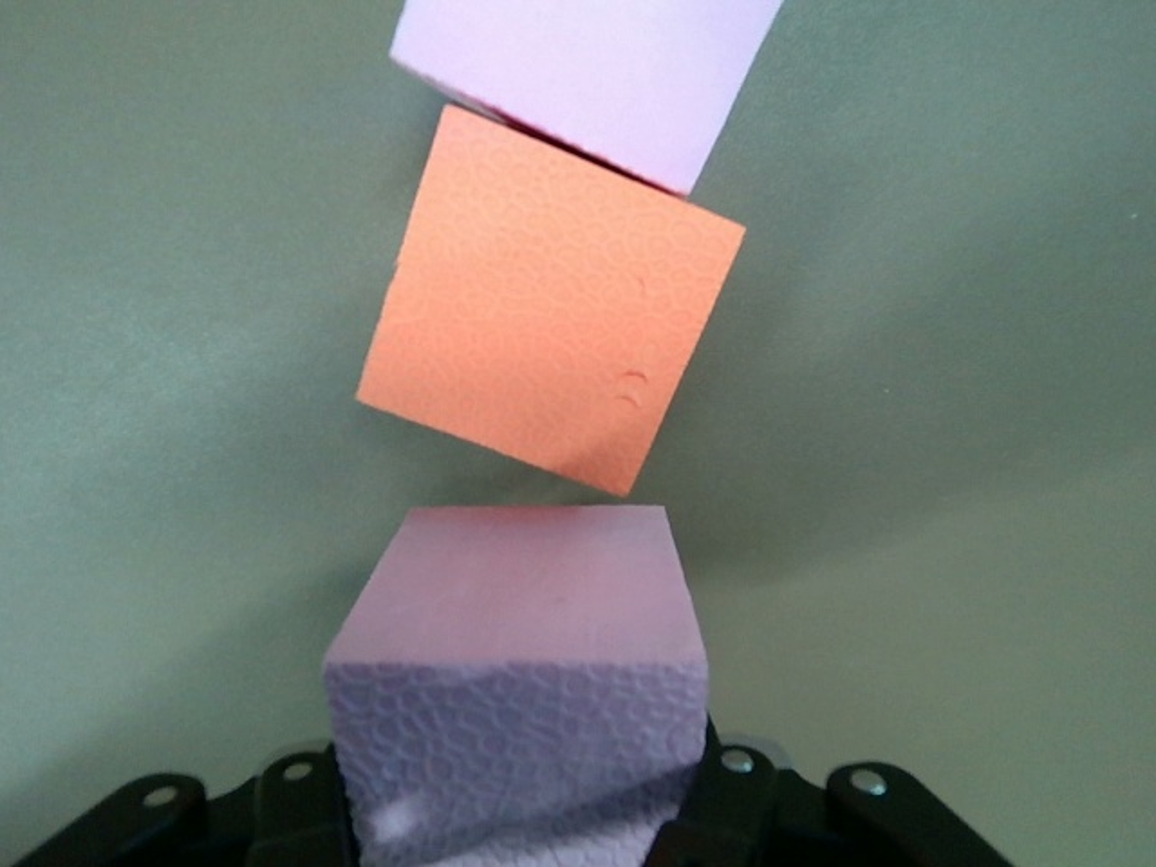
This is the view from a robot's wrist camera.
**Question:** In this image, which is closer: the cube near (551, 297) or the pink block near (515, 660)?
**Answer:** It's the pink block.

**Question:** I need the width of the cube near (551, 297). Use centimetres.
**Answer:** Probably around 6 centimetres.

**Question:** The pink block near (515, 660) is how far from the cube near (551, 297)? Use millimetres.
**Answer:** Around 67 millimetres, point to point.

